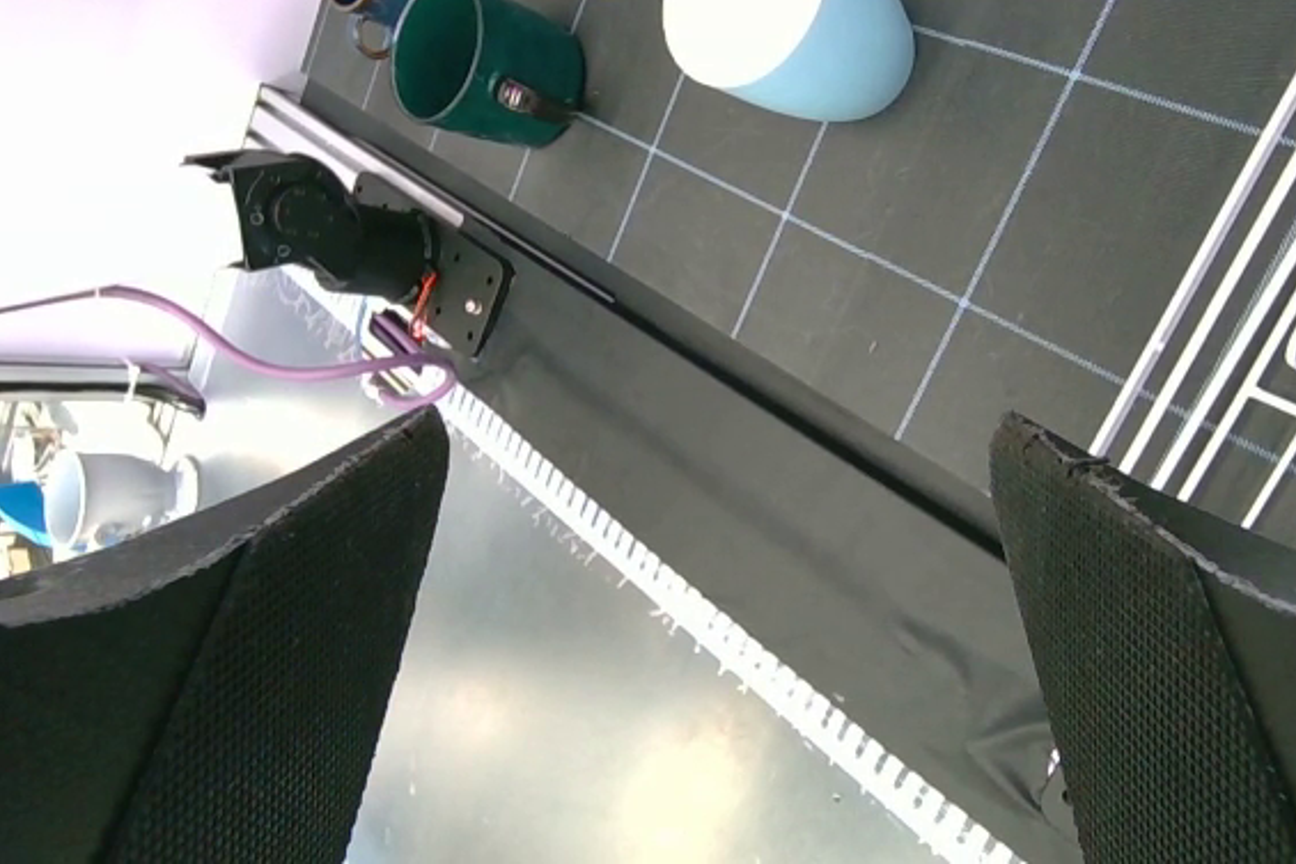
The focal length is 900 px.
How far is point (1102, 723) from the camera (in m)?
0.102
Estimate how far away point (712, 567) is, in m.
0.474
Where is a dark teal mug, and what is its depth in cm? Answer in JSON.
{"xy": [487, 67], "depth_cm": 50.0}
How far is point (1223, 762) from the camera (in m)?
0.078
